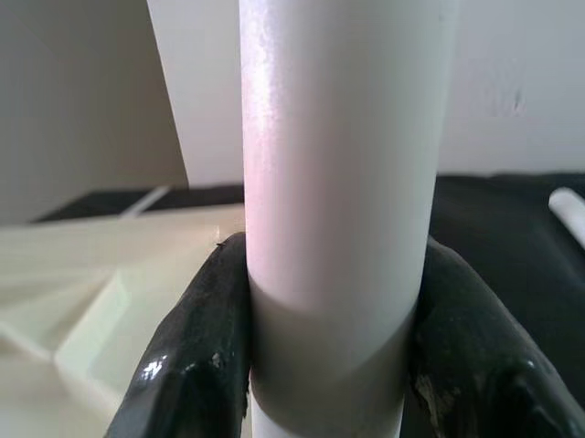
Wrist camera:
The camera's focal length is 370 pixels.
From the camera, how far is the spot at pixel (296,353)? Reply in plain English.
In camera coordinates, the spot at pixel (296,353) has a depth of 2.6 inches.
From the camera, how far is the spot at pixel (252,228)? Reply in plain English.
In camera coordinates, the spot at pixel (252,228) has a depth of 2.7 inches.
From the camera, how far is the spot at pixel (360,214)? Reply in plain English.
In camera coordinates, the spot at pixel (360,214) has a depth of 2.3 inches.
From the camera, how far is the spot at pixel (232,297)? Reply in plain English.
In camera coordinates, the spot at pixel (232,297) has a depth of 2.6 inches.
From the camera, how far is the spot at pixel (259,343)? Reply in plain English.
In camera coordinates, the spot at pixel (259,343) has a depth of 2.9 inches.
From the camera, how far is the spot at pixel (400,356)? Reply in plain English.
In camera coordinates, the spot at pixel (400,356) has a depth of 2.7 inches.
Find the distance between the spot at pixel (259,343) and the spot at pixel (400,356). Reply in plain English.
The distance from the spot at pixel (259,343) to the spot at pixel (400,356) is 1.1 inches.
Camera distance of the spot at pixel (321,409)? Reply in plain English.
From the viewpoint of this photo, the spot at pixel (321,409) is 2.7 inches away.
